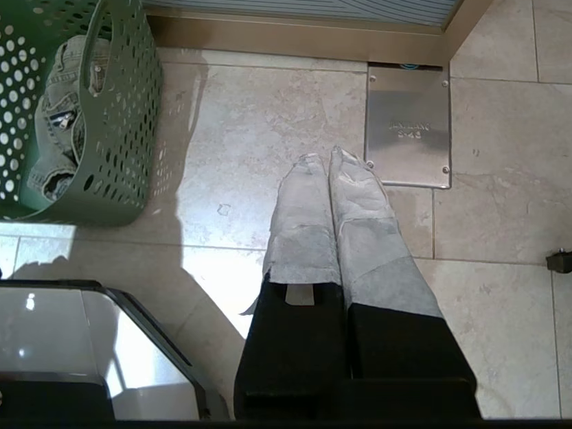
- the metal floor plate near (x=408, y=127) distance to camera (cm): 80.1
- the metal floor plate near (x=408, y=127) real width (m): 0.155
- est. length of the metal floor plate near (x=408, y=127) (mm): 224
